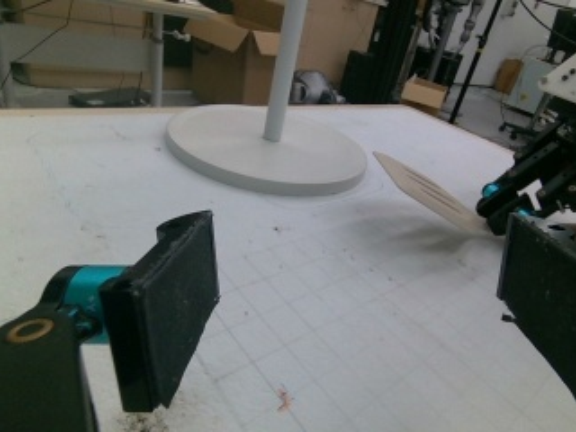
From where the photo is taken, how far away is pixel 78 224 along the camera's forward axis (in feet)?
0.848

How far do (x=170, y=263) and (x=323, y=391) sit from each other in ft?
0.442

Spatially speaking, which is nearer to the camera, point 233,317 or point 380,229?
point 233,317

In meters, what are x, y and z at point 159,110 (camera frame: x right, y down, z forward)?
(-0.146, -0.121, 0.460)

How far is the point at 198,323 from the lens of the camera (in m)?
0.089

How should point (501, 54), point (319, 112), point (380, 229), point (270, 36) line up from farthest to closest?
point (501, 54) > point (270, 36) > point (319, 112) > point (380, 229)

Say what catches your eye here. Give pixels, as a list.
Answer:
- spatula [425,188]

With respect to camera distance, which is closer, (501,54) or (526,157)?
(526,157)

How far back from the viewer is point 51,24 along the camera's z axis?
1815 mm

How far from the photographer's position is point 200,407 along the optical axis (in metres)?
0.167

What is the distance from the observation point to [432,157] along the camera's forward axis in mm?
503

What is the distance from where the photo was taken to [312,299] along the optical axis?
0.765ft

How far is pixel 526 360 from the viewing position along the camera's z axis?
0.218 metres

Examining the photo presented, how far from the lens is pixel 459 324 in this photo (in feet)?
0.772

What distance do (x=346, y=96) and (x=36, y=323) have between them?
3401 millimetres

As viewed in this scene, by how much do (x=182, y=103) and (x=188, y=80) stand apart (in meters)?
0.254

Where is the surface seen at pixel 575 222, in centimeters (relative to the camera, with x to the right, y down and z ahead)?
(32.3, 0.7, 41.2)

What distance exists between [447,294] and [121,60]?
1.975m
